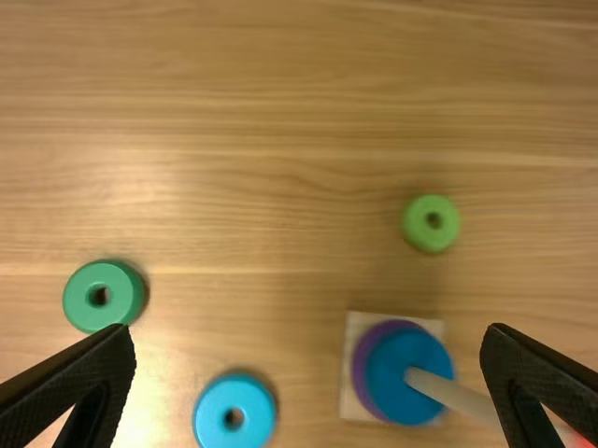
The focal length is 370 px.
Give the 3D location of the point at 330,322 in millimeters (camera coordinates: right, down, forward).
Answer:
(24, 87, 318)

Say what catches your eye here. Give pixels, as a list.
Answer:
- dark green ring (98, 295)

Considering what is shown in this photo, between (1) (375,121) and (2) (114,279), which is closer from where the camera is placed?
(2) (114,279)

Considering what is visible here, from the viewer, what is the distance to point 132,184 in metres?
0.318

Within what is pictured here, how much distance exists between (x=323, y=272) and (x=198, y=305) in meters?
0.111

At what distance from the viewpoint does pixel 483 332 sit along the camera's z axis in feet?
1.101

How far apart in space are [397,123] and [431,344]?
215mm

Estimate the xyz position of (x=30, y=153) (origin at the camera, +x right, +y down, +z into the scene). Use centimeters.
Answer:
(-23.3, -5.9, 31.0)

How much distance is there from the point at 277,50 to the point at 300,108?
0.066 m

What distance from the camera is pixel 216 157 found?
333 millimetres

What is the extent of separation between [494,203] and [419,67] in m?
0.162

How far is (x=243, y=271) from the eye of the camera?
31.7 cm

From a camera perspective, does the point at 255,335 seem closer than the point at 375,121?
Yes

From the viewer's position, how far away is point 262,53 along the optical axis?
1.185ft

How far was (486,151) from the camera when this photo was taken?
0.376 metres

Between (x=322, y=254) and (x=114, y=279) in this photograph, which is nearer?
(x=114, y=279)

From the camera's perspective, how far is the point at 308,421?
0.299m

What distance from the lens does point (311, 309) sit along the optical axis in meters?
0.318
